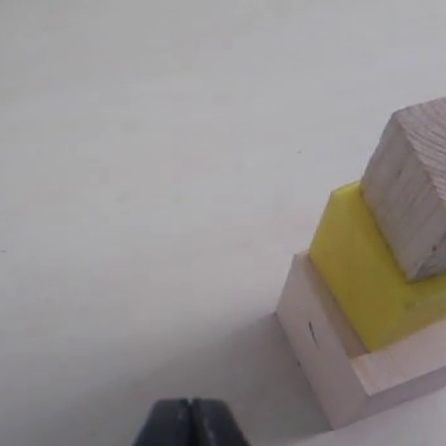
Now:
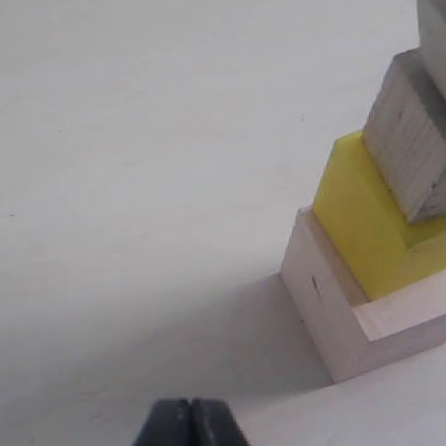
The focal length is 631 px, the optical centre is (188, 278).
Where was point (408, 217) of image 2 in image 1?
[407, 275]
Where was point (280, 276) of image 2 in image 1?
[276, 317]
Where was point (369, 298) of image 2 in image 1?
[367, 350]
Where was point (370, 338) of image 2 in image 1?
[368, 392]
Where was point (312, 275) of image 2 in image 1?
[310, 321]
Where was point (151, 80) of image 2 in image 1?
[147, 112]
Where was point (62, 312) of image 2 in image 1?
[54, 353]
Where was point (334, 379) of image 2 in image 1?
[332, 425]
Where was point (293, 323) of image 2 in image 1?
[290, 365]
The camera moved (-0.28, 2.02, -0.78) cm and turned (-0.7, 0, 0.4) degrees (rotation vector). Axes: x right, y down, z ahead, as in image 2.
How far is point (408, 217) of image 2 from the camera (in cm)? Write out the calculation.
In image 1: (407, 275)
Lens distortion: small
With the camera's turn undone = (407, 275) rotated by (0.7, 0, -0.4) degrees = (407, 266)
Shift in y = 266 - 217 = 49 px
Pixels from centre = 266 - 278 = -12 px
Depth = (focal length * move down - pixels from centre * move ahead) / shift = (631 * 2.02 - (-12) * (-0.78)) / 49 = (1274.62 - 9.36) / 49 = 1265.26 / 49 = 25.8 cm
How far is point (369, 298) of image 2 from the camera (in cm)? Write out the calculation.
In image 1: (367, 350)
Lens distortion: small
With the camera's turn undone = (367, 350) rotated by (0.7, 0, -0.4) degrees = (367, 341)
Shift in y = 341 - 298 = 43 px
Pixels from centre = 341 - 278 = 63 px
Depth = (focal length * move down - pixels from centre * move ahead) / shift = (631 * 2.02 - 63 * (-0.78)) / 43 = (1274.62 - (-49.14)) / 43 = 1323.76 / 43 = 30.8 cm
